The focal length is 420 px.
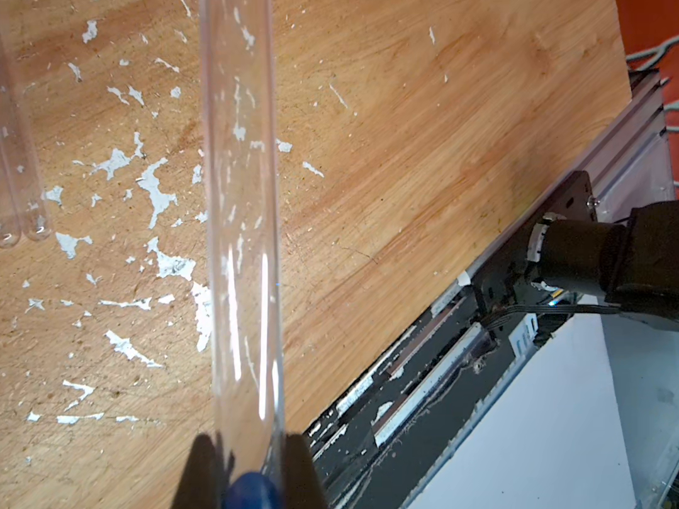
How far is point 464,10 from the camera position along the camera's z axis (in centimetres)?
35.7

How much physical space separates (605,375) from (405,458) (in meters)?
0.342

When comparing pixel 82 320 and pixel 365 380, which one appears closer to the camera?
pixel 82 320

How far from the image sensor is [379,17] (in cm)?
30.2

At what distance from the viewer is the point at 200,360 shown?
0.814 feet

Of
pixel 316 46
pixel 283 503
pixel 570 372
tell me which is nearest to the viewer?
pixel 283 503

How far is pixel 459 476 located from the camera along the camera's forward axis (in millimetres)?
432

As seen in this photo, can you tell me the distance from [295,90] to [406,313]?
188 mm

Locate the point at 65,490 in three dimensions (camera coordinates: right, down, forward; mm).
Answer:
(-144, 116, 208)

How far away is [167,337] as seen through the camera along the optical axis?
232mm

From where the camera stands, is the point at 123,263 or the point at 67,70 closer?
the point at 67,70

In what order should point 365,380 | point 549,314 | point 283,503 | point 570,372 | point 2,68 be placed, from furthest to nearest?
point 570,372 → point 549,314 → point 365,380 → point 2,68 → point 283,503

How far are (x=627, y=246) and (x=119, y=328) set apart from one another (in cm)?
38.8

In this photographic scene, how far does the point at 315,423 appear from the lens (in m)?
0.314

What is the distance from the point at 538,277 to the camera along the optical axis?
0.449 m

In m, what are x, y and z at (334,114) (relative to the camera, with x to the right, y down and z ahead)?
(-0.005, -0.090, 0.287)

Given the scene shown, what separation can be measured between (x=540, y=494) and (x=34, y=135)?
0.583 m

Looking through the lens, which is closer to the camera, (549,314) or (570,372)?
(549,314)

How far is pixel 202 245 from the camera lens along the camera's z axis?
0.239m

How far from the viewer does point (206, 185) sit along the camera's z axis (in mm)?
235

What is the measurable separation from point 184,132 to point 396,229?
0.179m

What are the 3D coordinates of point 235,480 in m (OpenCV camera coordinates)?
(-0.021, 0.041, 0.084)

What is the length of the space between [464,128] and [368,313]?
16.8cm
